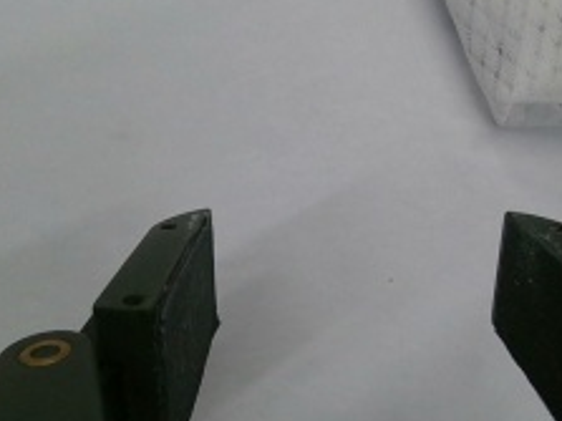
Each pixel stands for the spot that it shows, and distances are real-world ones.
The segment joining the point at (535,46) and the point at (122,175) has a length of 14.1 cm.
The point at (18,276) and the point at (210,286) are 5.6 cm apart.
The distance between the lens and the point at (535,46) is 18.5 cm.
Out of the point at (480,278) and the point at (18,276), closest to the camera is the point at (18,276).
